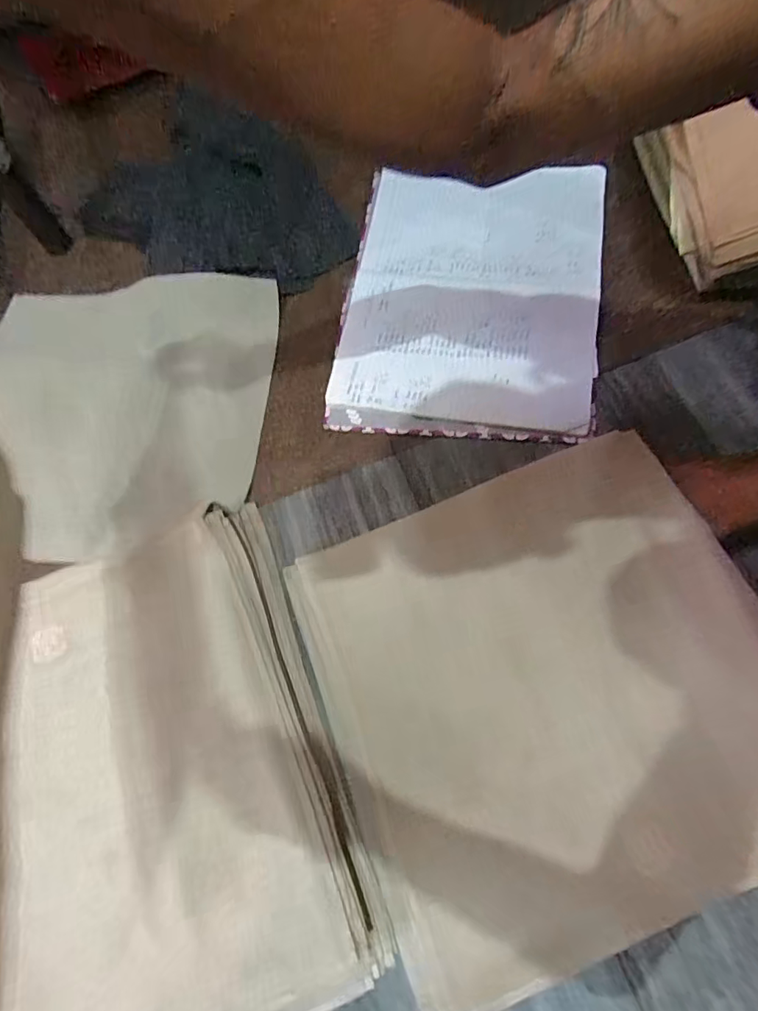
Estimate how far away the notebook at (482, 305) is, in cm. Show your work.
Opposite edges: (343, 305), (600, 303)
True size ~ 32.0 cm
Size in the image = sqrt((600 - 343)**2 + (305 - 303)**2) = 257 px
Focal length ~ 520 px
Depth = focal length * true size / size in the image = 520 * 32.0 / 257 = 64.7 cm
